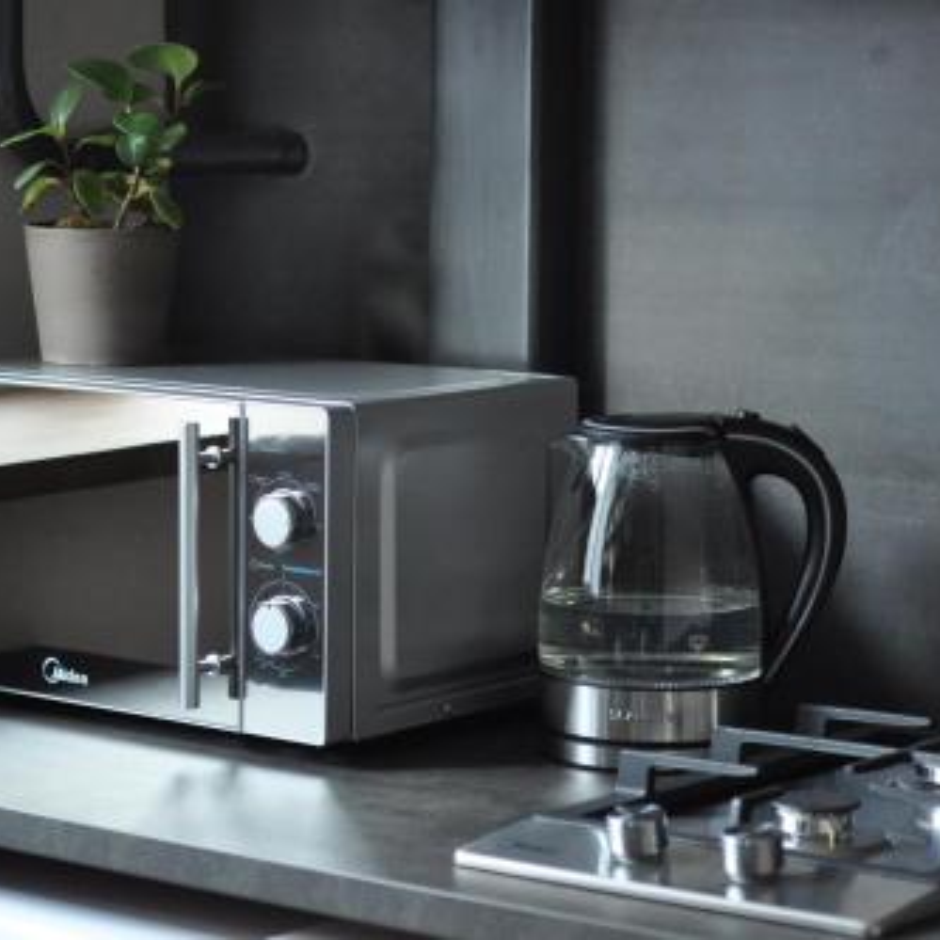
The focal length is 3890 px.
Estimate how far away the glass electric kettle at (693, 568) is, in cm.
282.8
